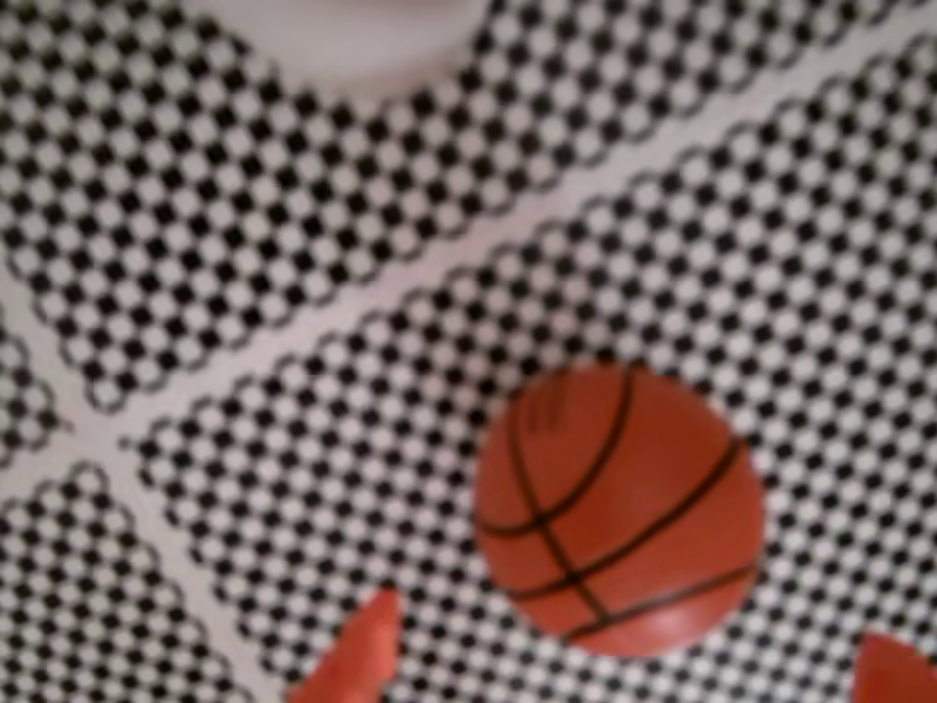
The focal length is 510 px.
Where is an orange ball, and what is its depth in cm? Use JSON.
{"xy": [620, 507], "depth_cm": 8.2}
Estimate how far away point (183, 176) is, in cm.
12.9
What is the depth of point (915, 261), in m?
0.132
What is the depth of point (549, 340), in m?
0.133
